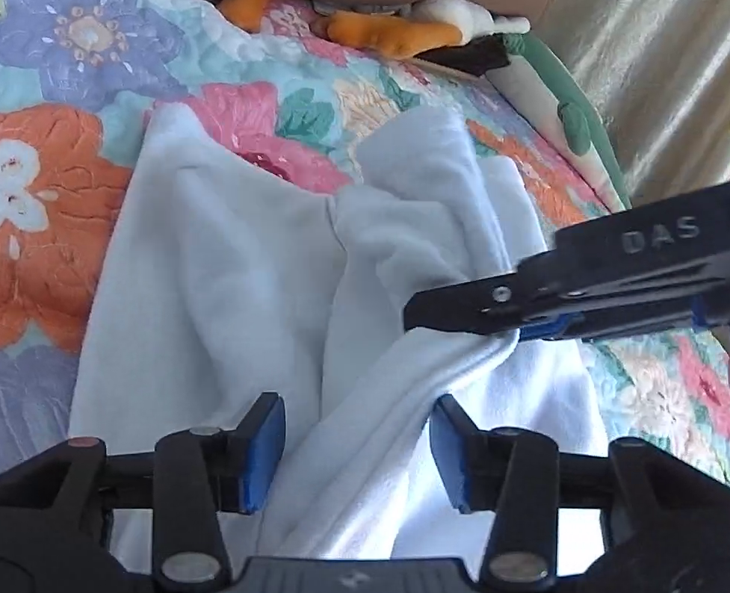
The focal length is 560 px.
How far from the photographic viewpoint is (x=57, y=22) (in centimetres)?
27.4

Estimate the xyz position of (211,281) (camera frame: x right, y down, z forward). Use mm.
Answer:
(-52, -5, 184)

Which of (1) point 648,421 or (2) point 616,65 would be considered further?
(2) point 616,65

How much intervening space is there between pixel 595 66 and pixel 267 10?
78.5cm

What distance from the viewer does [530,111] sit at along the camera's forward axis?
747mm

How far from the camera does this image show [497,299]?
152mm

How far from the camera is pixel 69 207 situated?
0.21 meters

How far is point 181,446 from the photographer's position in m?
0.09

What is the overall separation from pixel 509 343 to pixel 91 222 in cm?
17.3

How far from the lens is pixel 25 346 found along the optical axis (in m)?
0.18

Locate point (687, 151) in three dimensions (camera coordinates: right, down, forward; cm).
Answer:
(62.4, -27.4, 92.5)

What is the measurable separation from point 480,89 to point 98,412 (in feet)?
2.30

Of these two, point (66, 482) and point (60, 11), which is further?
point (60, 11)

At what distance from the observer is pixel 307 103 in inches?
15.63

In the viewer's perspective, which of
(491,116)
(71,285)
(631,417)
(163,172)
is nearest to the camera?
(71,285)

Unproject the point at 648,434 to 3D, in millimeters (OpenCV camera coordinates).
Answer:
(234, 115, 409)

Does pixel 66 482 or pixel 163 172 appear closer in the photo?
pixel 66 482

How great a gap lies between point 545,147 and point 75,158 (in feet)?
2.15

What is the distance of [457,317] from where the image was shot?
0.16 meters

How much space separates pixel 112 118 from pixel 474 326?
0.21m

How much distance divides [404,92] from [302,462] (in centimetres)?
46.6

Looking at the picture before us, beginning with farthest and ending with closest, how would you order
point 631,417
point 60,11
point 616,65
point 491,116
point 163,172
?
point 616,65 → point 491,116 → point 631,417 → point 60,11 → point 163,172

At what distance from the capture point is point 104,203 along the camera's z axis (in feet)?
0.73
